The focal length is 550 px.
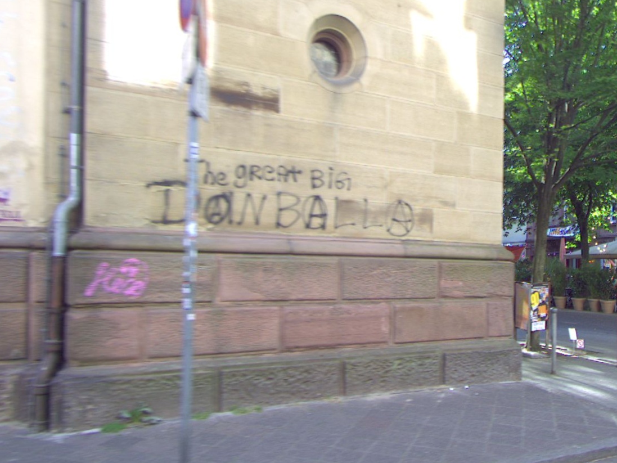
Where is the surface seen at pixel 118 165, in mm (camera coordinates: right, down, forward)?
(-1726, -572, 5419)

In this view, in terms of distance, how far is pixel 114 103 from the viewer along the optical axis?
18.0 ft

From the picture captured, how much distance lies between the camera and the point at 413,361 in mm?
6373

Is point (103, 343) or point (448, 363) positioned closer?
point (103, 343)

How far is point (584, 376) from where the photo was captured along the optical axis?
7064 mm

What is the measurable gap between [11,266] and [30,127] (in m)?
1.29

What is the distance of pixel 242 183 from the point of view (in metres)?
5.90

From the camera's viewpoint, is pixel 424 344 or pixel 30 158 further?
pixel 424 344

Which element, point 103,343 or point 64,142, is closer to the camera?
point 103,343

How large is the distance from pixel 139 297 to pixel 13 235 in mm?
1298

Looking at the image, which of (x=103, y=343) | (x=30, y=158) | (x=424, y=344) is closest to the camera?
(x=103, y=343)

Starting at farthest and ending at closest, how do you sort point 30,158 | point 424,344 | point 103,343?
point 424,344, point 30,158, point 103,343

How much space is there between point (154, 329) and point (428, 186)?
358 cm

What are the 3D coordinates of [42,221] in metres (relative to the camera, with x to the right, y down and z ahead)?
(-2.48, -0.08, 5.60)

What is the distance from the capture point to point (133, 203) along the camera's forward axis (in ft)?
17.9

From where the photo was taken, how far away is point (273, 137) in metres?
6.06

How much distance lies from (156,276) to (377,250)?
2.42m

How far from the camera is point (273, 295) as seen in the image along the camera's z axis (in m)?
5.80

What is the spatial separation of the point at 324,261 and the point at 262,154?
4.14 feet

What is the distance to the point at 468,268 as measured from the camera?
686 cm

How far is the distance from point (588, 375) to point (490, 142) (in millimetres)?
3393

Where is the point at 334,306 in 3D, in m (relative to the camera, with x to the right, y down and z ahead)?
(0.29, 0.80, 6.08)

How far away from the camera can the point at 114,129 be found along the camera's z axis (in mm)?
5432
